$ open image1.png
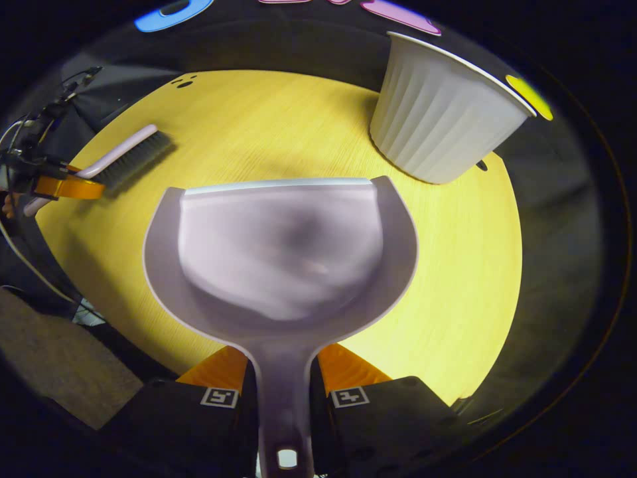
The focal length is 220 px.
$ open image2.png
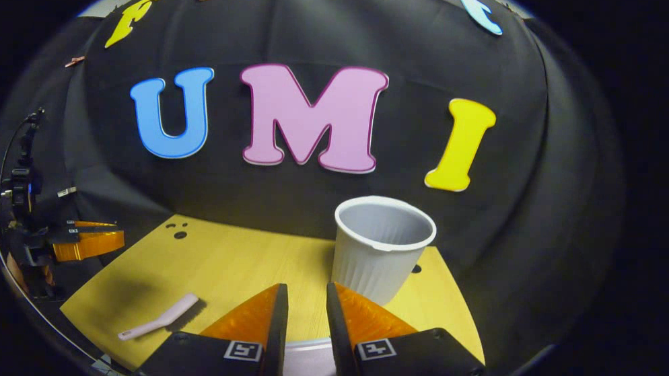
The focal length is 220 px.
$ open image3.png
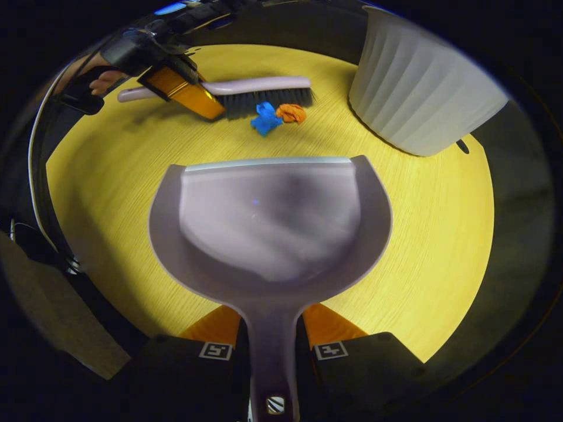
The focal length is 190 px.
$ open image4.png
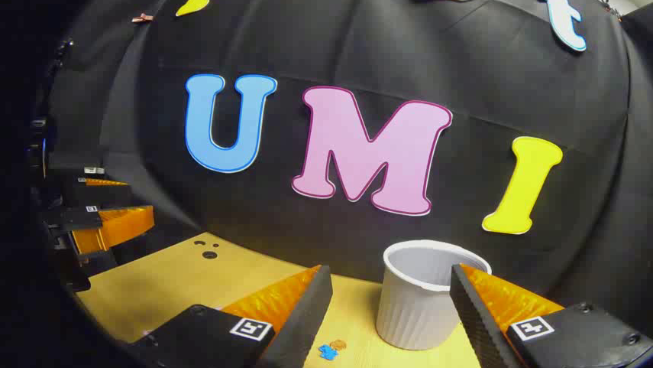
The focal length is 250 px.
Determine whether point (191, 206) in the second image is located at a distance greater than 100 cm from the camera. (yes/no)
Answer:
No
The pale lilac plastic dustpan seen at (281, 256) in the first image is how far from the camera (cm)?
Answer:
~17.3 cm
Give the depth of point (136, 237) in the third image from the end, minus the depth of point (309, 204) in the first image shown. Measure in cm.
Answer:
33.5 cm
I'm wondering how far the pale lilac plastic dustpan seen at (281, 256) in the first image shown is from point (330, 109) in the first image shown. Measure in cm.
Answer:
~35.2 cm
